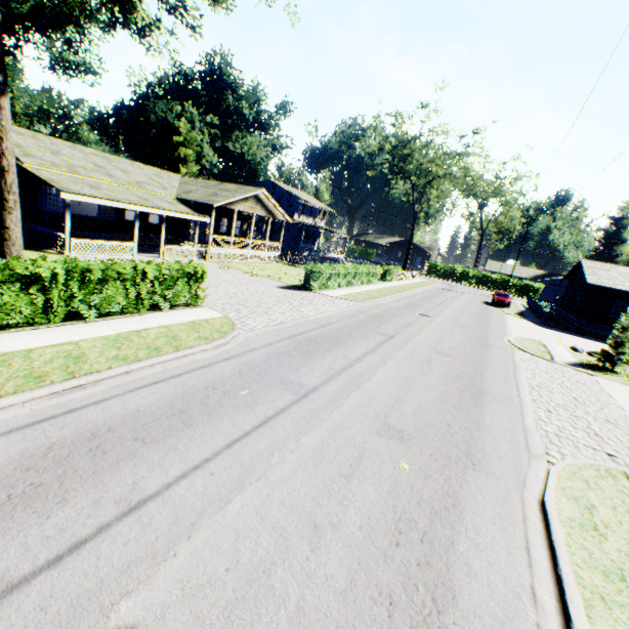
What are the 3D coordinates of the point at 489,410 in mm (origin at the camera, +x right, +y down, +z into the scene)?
(5155, 2829, 9653)

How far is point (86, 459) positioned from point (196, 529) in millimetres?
2171

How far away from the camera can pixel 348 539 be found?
4.58m

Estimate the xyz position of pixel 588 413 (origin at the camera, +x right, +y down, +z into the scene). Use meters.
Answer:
(9.12, 3.29, 10.88)

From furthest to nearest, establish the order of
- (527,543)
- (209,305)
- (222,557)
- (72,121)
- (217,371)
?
(72,121), (209,305), (217,371), (527,543), (222,557)

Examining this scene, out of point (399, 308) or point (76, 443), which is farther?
point (399, 308)

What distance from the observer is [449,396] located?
32.9 ft

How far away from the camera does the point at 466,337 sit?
60.8 ft

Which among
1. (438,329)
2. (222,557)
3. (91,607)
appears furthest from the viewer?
(438,329)

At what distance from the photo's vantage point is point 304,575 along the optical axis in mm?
3983

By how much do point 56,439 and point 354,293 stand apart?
70.9 ft

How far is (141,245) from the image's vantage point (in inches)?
1064

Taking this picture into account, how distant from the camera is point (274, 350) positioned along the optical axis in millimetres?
10797

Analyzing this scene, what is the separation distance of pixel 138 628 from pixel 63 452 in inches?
120

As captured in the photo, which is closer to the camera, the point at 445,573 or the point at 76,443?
the point at 445,573

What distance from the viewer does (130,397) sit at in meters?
6.79

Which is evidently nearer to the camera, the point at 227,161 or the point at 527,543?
the point at 527,543

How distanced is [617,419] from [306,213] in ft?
154

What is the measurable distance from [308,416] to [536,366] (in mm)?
13292

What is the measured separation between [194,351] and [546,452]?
9.52 m

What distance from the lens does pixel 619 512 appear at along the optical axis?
6.17 metres

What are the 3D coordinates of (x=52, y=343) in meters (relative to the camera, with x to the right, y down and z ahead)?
(-6.50, 0.73, 8.14)

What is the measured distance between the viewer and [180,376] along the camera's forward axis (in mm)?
8045
